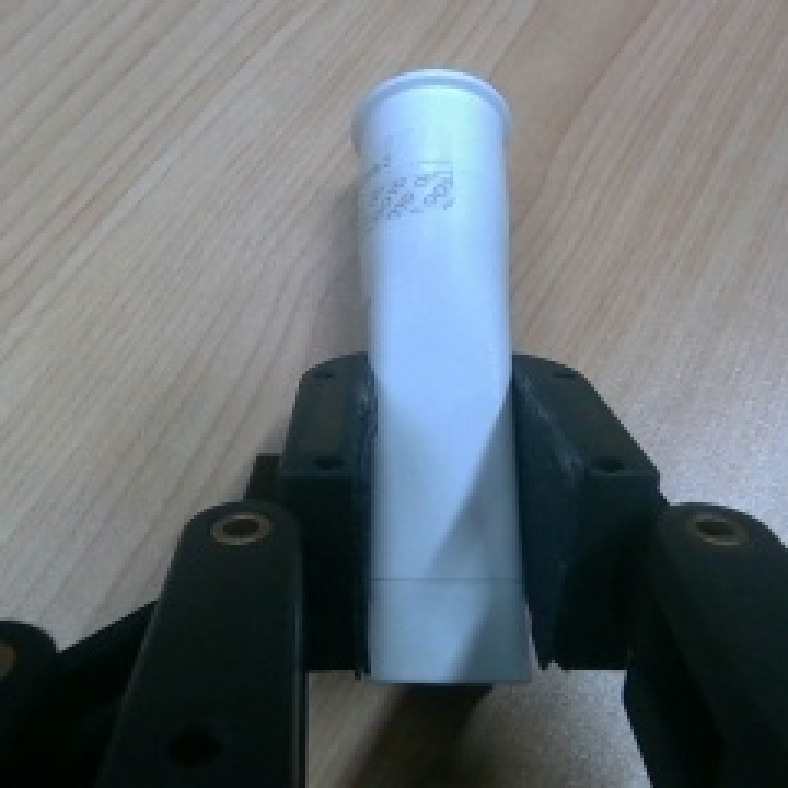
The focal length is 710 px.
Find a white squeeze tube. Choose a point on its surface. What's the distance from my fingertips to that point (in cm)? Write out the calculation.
Where the fingertips would meet: at (435, 435), depth ≈ 11.2 cm
White squeeze tube: at (444, 625), depth ≈ 8.2 cm
Forward = object depth - fingertip depth = 8.2 - 11.2 = -3.0 cm
Right of the fingertips ≈ -0.2 cm
Down from the fingertips ≈ 2.0 cm
Straight-line distance = √(forward² + right² + down²) = √((-3.0)² + (-0.2)² + 2.0²) = 3.6 cm
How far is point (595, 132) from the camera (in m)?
0.140
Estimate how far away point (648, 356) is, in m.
0.121
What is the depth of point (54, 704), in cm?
6.2
